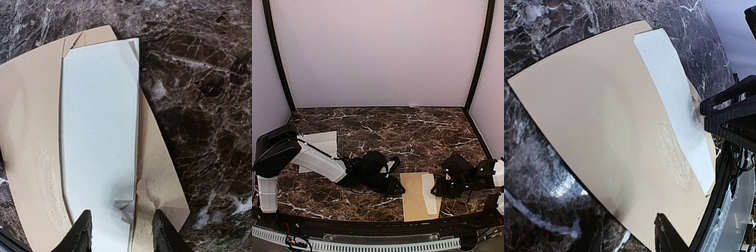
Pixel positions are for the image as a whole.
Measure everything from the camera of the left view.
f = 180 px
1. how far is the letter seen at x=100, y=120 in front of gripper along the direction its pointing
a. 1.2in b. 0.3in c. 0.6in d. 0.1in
a.
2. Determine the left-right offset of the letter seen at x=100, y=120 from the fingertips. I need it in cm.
1.3cm left
